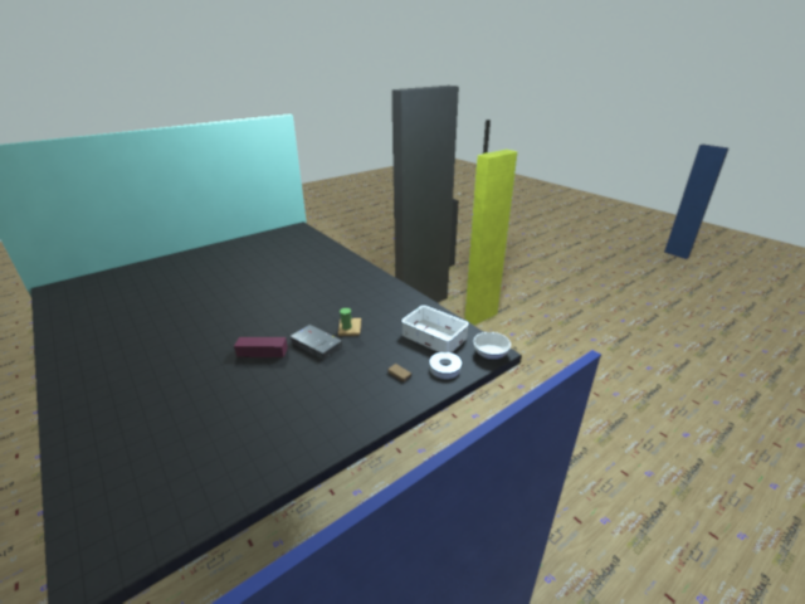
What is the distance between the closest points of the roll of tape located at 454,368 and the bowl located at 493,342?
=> 5.2 centimetres
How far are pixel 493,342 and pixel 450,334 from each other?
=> 11.2 centimetres
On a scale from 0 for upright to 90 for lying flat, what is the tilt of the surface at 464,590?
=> 0 degrees
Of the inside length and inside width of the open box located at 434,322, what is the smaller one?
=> 9.0 centimetres
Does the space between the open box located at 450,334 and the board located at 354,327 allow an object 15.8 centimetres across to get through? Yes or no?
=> no
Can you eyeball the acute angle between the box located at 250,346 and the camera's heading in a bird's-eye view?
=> 88 degrees
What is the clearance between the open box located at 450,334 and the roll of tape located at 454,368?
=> 1.7 centimetres
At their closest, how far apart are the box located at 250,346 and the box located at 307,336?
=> 2.0 centimetres
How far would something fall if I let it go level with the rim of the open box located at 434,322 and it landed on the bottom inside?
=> 4.1 centimetres
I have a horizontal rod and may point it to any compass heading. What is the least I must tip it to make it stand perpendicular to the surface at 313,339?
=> 89 degrees
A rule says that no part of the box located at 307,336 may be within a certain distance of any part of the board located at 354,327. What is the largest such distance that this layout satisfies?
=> 2.8 centimetres
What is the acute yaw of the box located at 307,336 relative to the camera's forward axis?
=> 52 degrees
